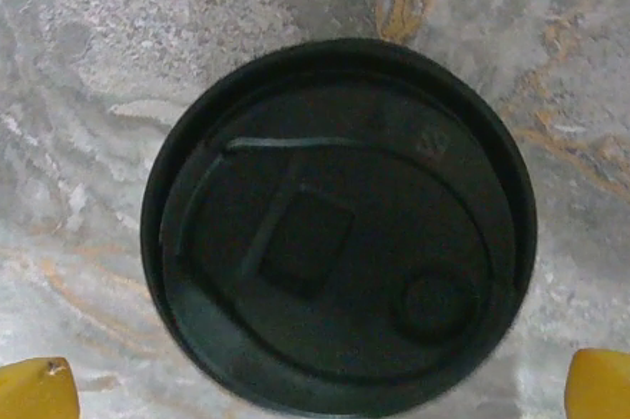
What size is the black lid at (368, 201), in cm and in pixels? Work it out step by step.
True span ≈ 8.4 cm
Edge pixels: (202, 368), (475, 95)
Span in the image = √((475 - 202)² + (368 - 95)²) = 386 px
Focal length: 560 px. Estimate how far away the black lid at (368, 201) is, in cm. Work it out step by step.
Distance = focal length · true span / span in the image = 560 · 8.4 / 386 = 12.2 cm
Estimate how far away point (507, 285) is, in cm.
11.8
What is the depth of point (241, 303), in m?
0.12
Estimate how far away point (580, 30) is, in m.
0.17
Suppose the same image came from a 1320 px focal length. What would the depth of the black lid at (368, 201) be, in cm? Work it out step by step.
Distance = focal length · true span / span in the image = 1320 · 8.4 / 386 = 28.7 cm
